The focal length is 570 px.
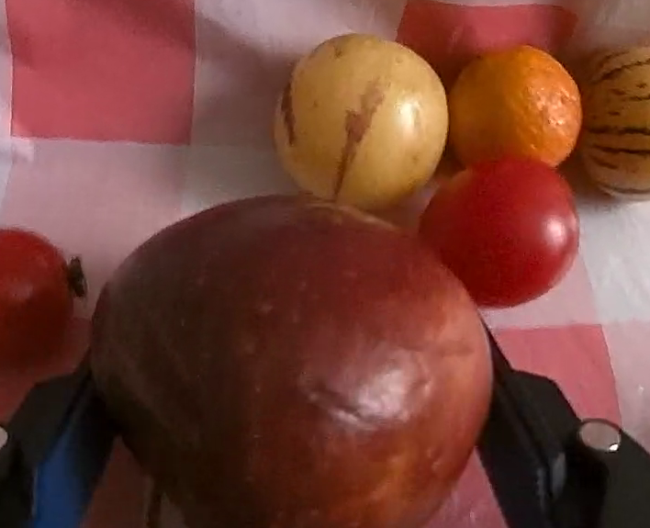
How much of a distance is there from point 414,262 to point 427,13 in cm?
8.7

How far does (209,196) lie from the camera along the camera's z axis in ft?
0.509

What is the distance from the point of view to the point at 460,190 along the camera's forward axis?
127 millimetres

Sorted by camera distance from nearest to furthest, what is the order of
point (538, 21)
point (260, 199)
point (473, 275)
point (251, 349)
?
point (251, 349)
point (260, 199)
point (473, 275)
point (538, 21)

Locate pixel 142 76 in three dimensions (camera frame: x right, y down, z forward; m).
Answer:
(-0.052, -0.053, 0.149)

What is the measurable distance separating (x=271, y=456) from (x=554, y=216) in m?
0.087

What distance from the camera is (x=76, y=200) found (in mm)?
150

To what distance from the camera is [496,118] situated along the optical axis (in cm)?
13.9

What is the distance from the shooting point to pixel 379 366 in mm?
73

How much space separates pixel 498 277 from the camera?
12.5cm

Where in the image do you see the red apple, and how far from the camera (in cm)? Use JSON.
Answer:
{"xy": [293, 407], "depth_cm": 6.9}

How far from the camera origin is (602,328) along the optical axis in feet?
0.463

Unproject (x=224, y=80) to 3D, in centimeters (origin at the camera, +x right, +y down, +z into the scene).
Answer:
(-2.9, -5.2, 15.4)

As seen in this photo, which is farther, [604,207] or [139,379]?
[604,207]

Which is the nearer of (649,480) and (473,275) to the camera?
(649,480)

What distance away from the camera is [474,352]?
0.087 meters

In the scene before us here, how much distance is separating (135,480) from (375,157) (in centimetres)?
9.1

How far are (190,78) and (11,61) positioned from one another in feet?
0.182
